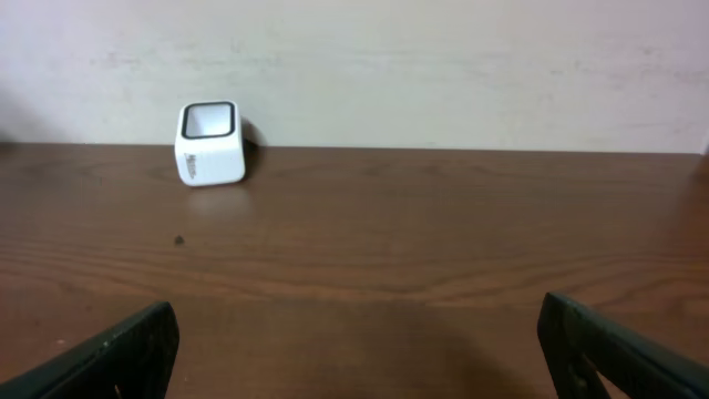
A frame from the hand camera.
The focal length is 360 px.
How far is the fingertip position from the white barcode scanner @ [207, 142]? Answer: 432 mm
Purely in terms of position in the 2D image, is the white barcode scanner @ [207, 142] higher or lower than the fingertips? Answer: higher
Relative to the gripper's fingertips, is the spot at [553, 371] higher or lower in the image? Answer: lower
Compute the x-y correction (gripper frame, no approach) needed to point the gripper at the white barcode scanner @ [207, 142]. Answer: left 190 mm and down 57 mm
